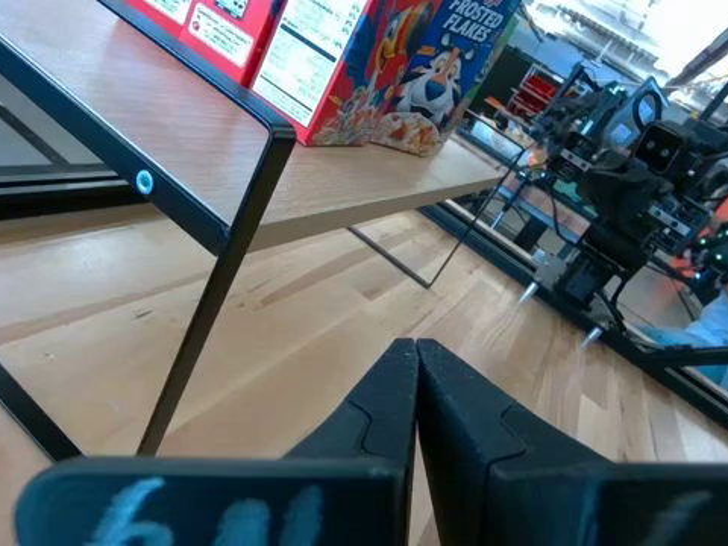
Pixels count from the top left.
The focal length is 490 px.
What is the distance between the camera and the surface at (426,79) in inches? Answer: 12.1 inches, roughly.
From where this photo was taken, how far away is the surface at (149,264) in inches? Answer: It's roughly 13.8 inches from the lens.
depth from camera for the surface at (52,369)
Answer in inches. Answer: Estimated at 9.8 inches.
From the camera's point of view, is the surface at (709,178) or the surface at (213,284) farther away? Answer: I'd go with the surface at (709,178).
